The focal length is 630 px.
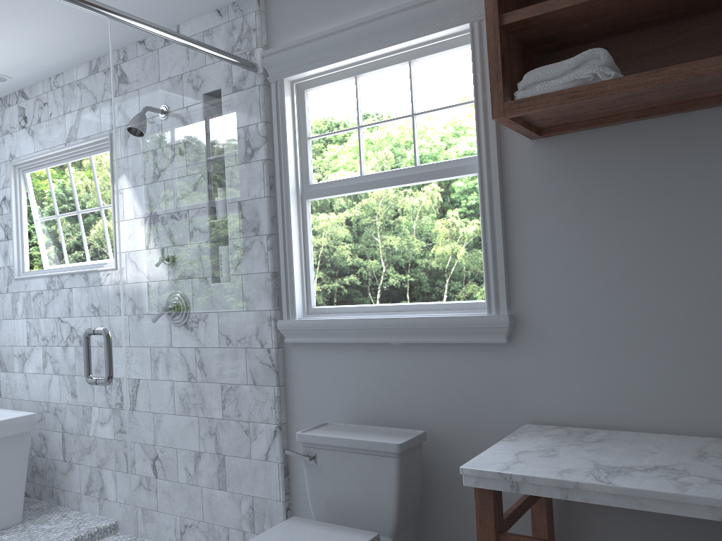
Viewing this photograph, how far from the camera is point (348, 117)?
15.8 metres

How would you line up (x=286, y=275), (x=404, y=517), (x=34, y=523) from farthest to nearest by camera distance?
(x=34, y=523)
(x=286, y=275)
(x=404, y=517)

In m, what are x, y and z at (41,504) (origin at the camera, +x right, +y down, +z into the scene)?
(-2.39, 1.75, 4.67)

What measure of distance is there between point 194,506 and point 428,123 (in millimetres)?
12334

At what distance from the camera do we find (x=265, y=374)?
17.3 ft

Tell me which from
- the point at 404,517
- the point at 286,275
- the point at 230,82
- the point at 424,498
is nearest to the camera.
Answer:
the point at 404,517

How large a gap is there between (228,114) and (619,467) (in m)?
5.56

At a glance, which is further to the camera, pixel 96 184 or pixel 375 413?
pixel 96 184

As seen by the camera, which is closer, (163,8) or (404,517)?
(404,517)

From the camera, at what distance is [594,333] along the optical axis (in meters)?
1.98

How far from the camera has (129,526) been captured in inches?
179

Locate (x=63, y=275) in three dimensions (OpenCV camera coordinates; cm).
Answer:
(-252, 4, 531)

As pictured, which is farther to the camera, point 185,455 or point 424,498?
point 185,455

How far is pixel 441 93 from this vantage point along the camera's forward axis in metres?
15.4

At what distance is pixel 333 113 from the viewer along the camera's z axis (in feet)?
52.1

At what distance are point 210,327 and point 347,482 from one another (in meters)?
3.27

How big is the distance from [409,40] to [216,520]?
151 inches

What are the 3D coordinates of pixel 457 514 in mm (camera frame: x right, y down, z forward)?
(348, 876, 2242)

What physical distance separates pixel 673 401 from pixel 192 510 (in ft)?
12.4

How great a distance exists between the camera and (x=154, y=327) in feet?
16.7

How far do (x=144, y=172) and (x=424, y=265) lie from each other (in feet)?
31.5

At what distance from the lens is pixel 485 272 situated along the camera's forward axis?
84.7 inches

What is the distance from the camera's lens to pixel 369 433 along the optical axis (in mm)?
2254
